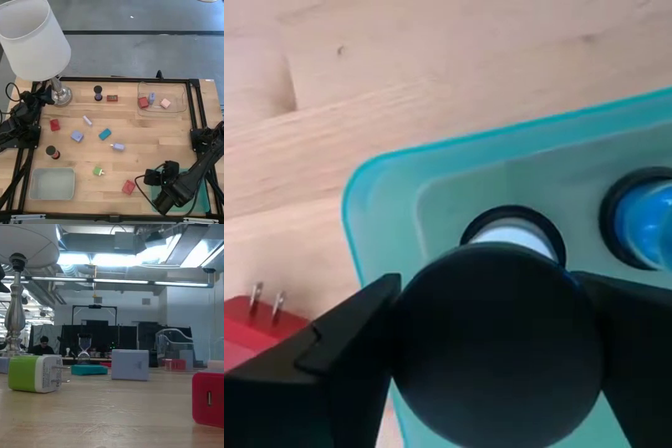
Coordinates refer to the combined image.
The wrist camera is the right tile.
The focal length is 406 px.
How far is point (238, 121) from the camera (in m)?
0.21
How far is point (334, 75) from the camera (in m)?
0.20
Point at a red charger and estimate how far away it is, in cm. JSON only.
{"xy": [241, 338], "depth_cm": 19.3}
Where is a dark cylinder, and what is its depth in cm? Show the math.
Pixel: (498, 326)
Endpoints: (395, 345), (600, 345)
Size in the image = 600 - 395 = 205 px
Physical size: about 4.3 cm
Depth = focal length * physical size / size in the image = 406 * 4.3 / 205 = 8.5 cm
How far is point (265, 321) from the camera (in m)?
0.20
